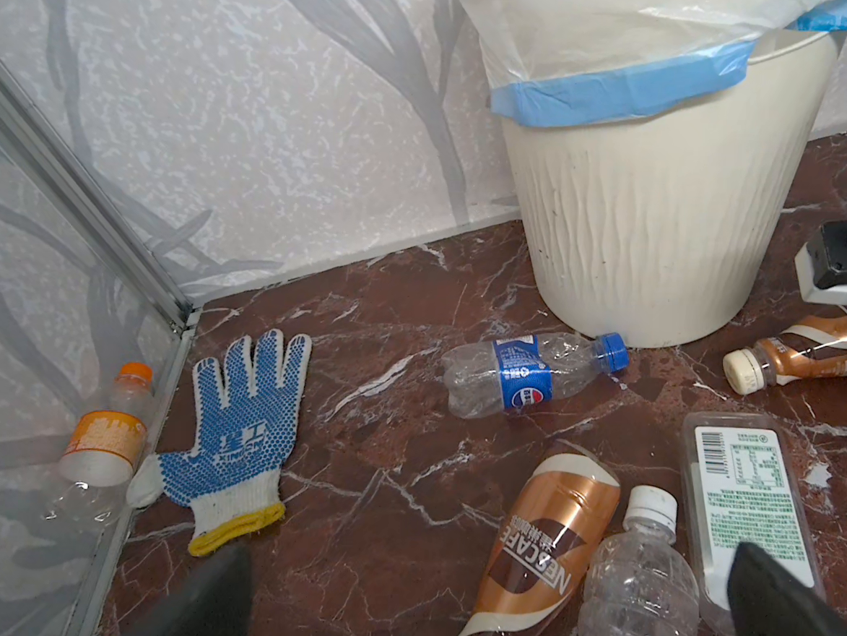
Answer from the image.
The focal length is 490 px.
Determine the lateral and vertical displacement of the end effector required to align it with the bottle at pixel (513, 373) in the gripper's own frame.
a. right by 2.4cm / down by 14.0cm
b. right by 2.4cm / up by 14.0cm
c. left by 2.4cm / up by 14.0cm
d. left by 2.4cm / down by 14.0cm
a. right by 2.4cm / down by 14.0cm
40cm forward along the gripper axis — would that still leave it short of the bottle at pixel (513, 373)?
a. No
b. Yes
a. No
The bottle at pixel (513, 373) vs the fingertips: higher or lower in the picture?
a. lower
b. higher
b. higher
